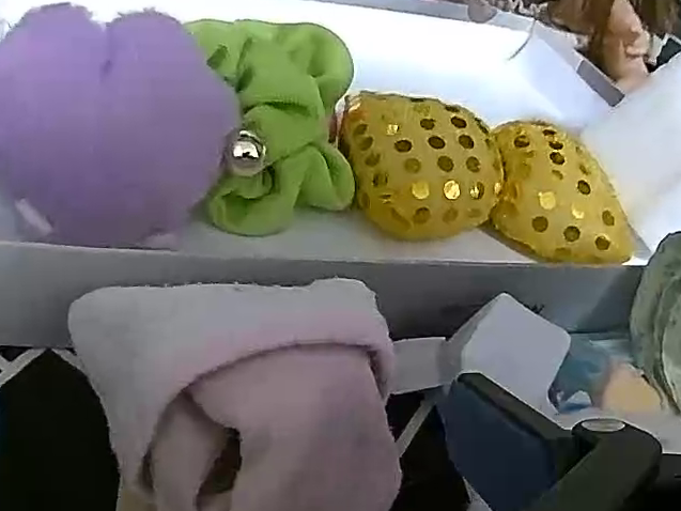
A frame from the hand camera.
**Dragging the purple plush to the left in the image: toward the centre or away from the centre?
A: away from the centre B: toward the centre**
A

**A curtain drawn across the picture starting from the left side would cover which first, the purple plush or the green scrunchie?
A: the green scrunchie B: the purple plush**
B

